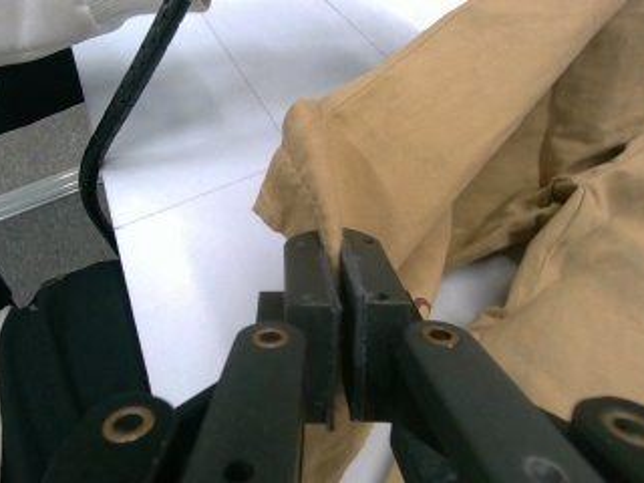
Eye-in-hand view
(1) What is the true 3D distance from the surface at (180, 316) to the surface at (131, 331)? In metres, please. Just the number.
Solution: 0.101
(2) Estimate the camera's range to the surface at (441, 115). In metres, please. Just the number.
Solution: 0.134
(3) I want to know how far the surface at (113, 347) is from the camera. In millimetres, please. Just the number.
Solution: 267
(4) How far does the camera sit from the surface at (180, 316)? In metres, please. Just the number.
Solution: 0.195
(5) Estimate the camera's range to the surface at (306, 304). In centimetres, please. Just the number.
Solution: 7.9
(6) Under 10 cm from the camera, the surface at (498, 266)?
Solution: No.
